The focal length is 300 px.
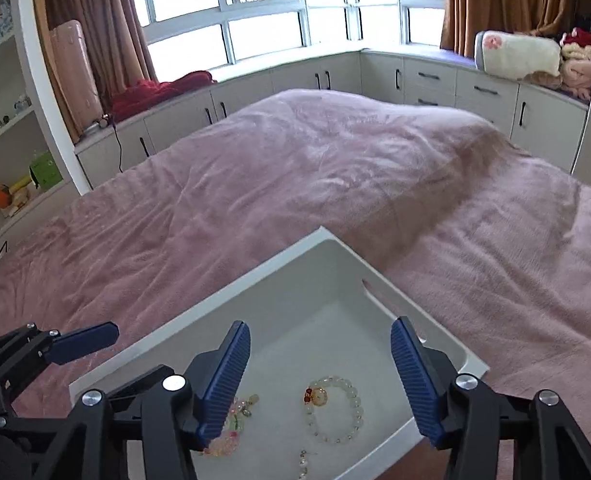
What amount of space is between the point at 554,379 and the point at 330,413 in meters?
0.25

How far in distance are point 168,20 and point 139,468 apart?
214.6 centimetres

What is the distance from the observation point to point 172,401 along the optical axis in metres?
0.07

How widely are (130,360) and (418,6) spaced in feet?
8.44

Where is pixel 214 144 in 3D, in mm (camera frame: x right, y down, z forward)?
(-227, -263, 772)

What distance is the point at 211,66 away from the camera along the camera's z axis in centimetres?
178.4

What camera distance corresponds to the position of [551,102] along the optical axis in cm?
85.9

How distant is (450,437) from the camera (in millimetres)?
60

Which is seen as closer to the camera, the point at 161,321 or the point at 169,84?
the point at 161,321

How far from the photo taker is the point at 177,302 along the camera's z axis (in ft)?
1.17

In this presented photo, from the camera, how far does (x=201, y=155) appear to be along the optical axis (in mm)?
737

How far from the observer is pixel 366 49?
166.3 cm

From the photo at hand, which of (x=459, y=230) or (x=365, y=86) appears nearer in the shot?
(x=459, y=230)

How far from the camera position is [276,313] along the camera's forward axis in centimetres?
27.8

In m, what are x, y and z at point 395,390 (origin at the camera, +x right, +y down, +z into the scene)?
(0.093, 0.143, 0.244)

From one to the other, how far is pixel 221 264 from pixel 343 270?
0.563 ft

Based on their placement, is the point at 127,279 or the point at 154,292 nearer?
the point at 154,292

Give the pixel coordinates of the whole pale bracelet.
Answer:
(335,409)
